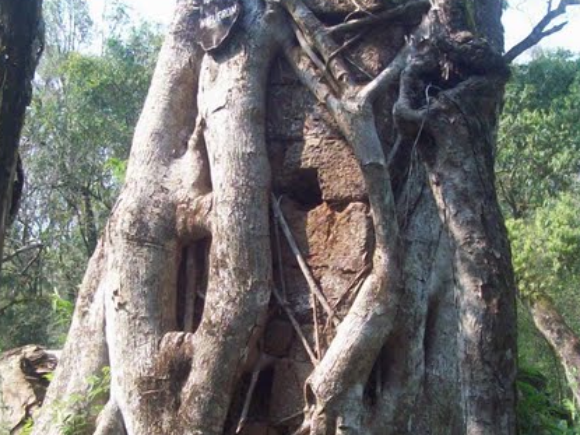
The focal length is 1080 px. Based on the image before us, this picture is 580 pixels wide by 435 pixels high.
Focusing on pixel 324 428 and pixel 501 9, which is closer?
pixel 324 428

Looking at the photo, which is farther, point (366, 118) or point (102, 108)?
point (102, 108)

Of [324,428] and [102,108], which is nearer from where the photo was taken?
[324,428]

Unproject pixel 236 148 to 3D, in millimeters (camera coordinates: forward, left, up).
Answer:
(5845, 290, 371)

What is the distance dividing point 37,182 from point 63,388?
15.2 metres

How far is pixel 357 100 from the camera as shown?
5642mm

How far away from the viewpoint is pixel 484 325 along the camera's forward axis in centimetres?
389

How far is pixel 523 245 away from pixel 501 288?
41.8 feet

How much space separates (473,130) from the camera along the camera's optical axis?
425 cm

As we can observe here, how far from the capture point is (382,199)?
552 cm

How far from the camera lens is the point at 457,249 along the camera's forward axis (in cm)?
401

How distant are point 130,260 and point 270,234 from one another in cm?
78

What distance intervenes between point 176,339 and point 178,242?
606 millimetres

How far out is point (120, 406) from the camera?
554cm

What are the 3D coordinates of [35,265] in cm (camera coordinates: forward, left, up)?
(2091, 497, -93)

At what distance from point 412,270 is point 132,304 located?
1.51 m

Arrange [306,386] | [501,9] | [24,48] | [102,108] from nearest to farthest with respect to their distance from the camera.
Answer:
[24,48], [306,386], [501,9], [102,108]

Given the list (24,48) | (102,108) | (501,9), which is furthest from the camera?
(102,108)

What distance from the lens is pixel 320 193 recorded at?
6141 mm

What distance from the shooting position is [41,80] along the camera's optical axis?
73.4 feet

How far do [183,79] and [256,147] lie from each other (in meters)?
0.75

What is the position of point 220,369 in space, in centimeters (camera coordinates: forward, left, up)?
(546, 36, -77)

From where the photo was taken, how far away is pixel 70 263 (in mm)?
21721
